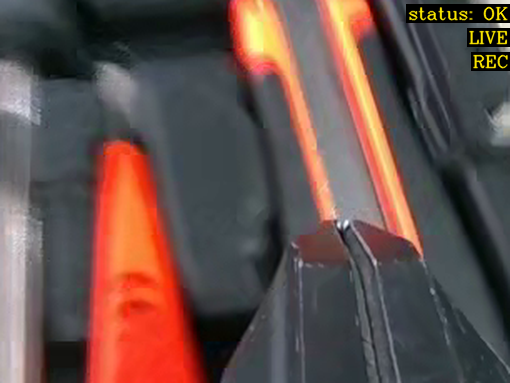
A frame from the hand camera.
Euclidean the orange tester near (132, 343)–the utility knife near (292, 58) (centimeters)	6.3
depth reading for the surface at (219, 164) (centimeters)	11.9
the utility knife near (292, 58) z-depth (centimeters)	13.1
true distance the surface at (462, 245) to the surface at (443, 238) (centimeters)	0.3
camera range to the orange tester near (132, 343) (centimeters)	10.6
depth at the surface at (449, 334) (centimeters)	6.6
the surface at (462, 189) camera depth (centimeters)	11.9
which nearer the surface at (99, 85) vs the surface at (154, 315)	surface at (154, 315)
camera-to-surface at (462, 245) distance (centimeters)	11.4
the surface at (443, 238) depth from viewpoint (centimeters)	11.5
